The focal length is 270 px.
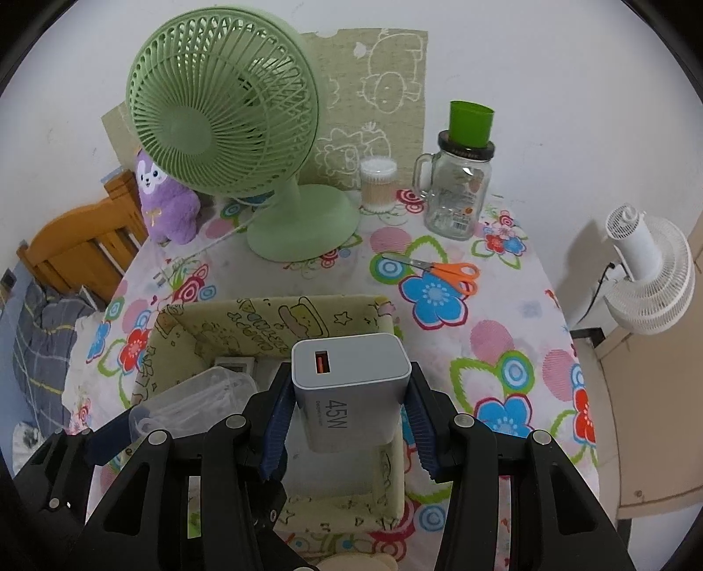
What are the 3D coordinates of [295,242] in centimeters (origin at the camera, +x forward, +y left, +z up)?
(35.8, 7.3, 7.9)

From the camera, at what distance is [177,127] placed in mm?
159

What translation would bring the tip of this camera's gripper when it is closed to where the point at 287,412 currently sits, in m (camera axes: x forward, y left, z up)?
(-0.033, 0.025, -0.007)

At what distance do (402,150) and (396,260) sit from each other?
206 millimetres

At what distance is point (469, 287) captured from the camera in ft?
1.013

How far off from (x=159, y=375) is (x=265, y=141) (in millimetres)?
214

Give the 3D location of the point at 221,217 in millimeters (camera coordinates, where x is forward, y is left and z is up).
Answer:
(441, 236, 153)

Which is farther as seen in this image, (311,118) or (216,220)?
(216,220)

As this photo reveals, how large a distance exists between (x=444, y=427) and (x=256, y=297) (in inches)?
11.61

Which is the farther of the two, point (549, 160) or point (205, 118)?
point (549, 160)

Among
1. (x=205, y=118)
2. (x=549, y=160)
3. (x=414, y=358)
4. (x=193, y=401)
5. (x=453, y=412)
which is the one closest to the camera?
(x=453, y=412)

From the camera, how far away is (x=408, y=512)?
0.575ft

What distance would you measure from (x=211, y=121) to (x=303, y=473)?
0.995ft

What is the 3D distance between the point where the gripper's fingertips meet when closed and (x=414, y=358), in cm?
14.9

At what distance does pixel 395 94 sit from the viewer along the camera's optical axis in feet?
1.032

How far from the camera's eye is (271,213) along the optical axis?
37.9cm

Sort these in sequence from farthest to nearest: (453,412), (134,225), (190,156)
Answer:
1. (134,225)
2. (190,156)
3. (453,412)

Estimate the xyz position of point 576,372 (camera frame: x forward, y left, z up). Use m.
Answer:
(0.226, -0.266, -0.084)

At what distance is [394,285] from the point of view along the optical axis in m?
0.319

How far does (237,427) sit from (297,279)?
0.273m

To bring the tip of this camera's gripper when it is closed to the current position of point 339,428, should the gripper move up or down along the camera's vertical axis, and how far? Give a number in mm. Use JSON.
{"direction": "down", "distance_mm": 20}

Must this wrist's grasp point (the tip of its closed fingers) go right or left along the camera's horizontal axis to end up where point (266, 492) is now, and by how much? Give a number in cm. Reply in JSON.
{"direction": "left", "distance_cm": 3.2}

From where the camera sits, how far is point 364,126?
363 millimetres

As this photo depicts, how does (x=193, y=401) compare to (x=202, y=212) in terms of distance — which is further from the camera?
(x=202, y=212)

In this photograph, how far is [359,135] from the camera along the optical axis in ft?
1.233

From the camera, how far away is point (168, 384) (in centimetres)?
18.8

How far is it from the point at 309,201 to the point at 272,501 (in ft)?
1.269
